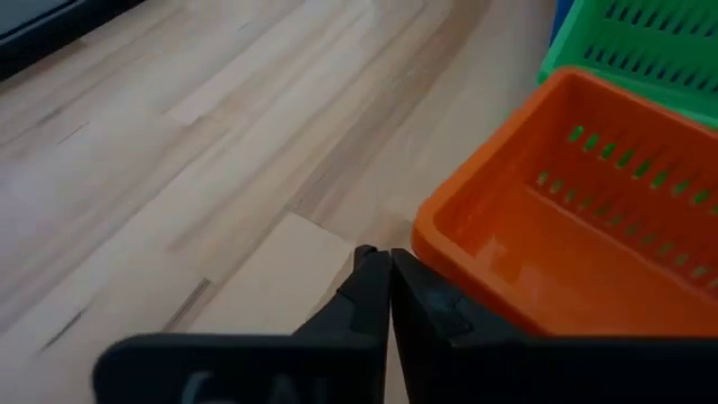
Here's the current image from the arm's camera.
Between the surface at <304, 121> and the surface at <195, 67>, the more distant from the lens is the surface at <195, 67>.
Of the surface at <656, 199> and the surface at <298, 77>, the one with the larger depth is the surface at <298, 77>.
From where the picture was taken, the surface at <688, 192> is about 0.145 m away.
The distance from the camera to the surface at <351, 217> is 0.195 m.
